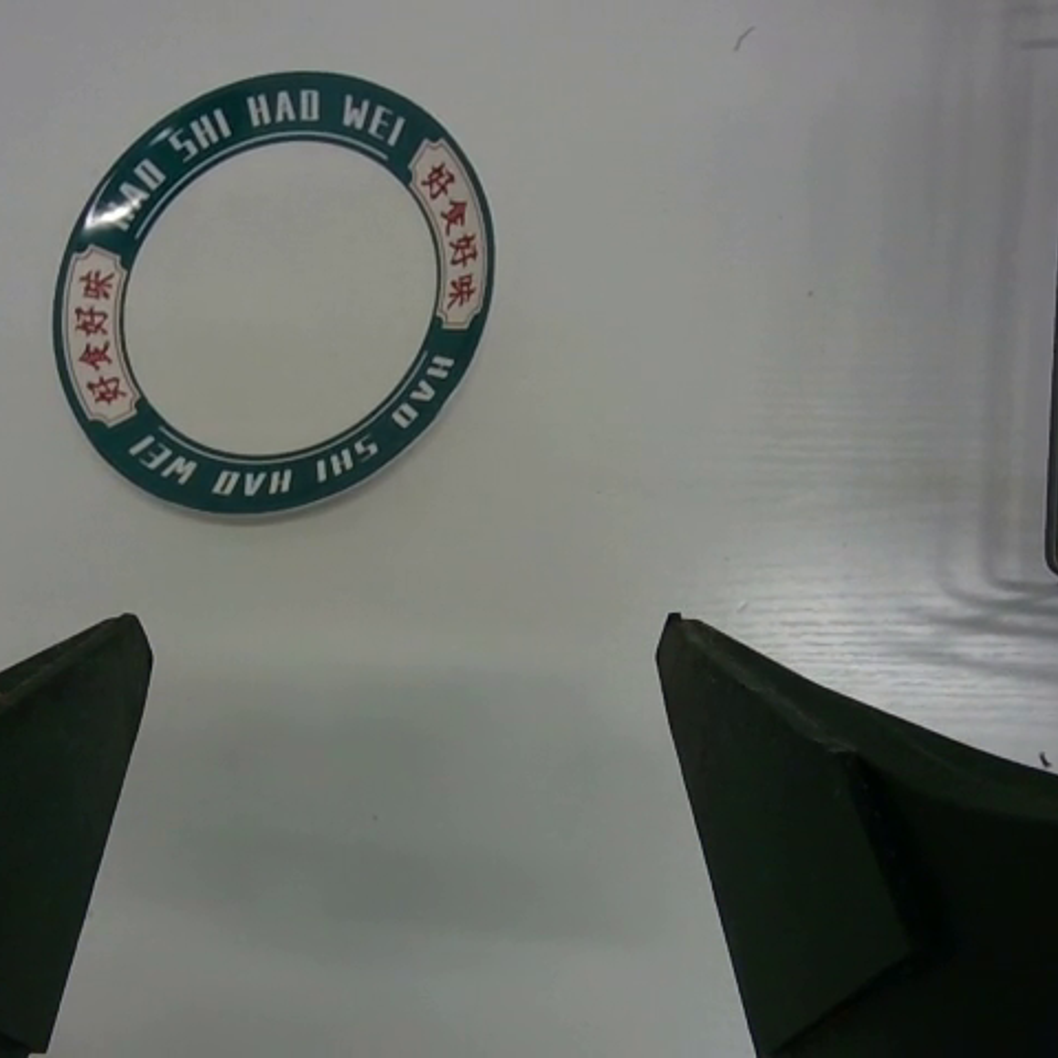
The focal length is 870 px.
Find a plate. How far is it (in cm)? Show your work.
Pixel: (276, 294)
Edge pixels: (170, 498), (376, 86)
Size in pixels = sqrt((376 - 170)^2 + (498 - 86)^2) = 461 px
Physical size ≈ 18.3 cm
Distance from the camera = focal length * physical size / size in pixels = 870 * 18.3 / 461 = 34.5 cm
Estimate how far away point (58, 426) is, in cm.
35.9
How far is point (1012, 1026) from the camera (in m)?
0.065
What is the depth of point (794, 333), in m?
0.299
